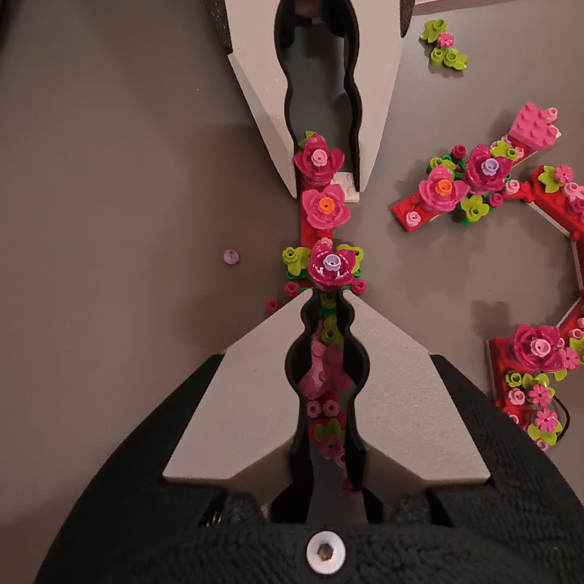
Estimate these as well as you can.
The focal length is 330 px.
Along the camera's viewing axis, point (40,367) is 6.9 inches out.
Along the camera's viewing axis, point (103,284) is 7.2 inches out.
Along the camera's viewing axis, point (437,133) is 7.7 inches out.
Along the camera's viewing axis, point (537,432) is 5.1 inches out.
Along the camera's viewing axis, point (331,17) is 6.9 inches out.
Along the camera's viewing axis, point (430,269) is 6.8 inches out.
